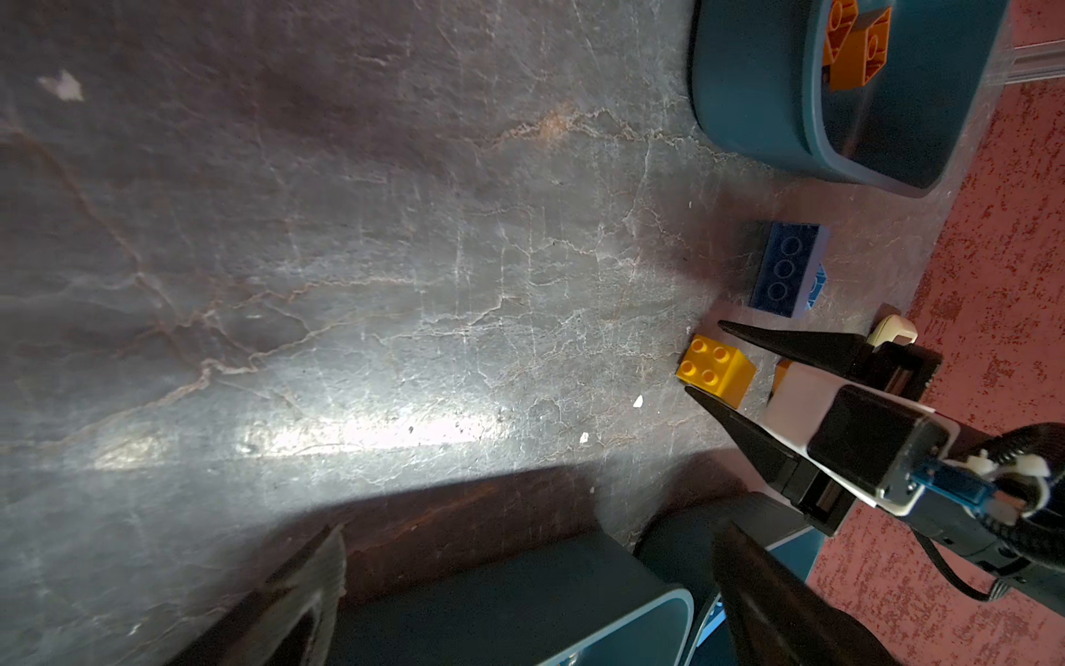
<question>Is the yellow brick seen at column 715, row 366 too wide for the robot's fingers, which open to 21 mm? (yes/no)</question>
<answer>Yes.</answer>
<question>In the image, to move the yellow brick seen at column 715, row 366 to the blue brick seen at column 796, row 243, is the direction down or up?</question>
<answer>Up.</answer>
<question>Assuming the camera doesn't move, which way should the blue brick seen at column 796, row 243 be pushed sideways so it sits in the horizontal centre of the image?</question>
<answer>Left.</answer>
